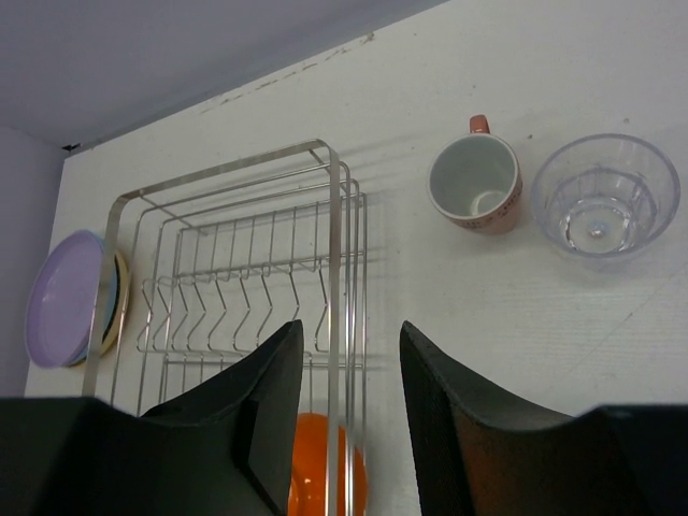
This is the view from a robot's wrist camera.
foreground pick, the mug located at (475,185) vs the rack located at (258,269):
mug
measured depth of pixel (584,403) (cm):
32
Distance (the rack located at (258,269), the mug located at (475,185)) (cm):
27
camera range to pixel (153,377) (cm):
56
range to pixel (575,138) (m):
0.37
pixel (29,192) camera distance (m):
0.78
